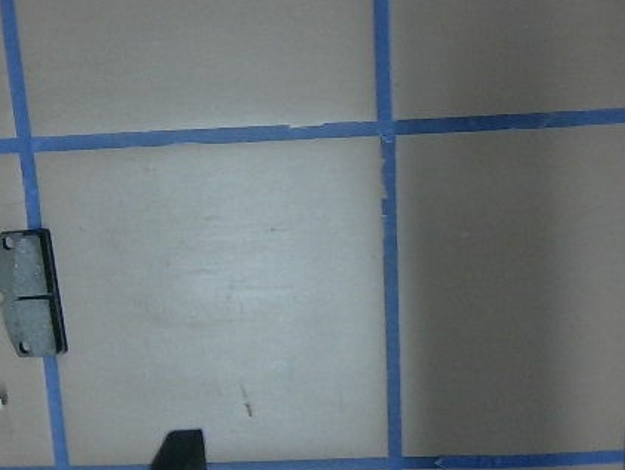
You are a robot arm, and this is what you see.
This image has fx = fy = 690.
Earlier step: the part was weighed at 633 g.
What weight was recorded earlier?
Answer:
The recorded weight was 633 g.
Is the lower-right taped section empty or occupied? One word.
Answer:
Empty
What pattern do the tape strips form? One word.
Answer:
Grid
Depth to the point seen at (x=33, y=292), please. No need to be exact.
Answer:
48 cm
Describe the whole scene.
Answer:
A pale, slightly marked surface is divided by strips of blue tape into a grid. A flat grey and black part with small holes lies across a tape line at the left edge. A dark gripper tip shows at the bottom, and the right side is in shadow.
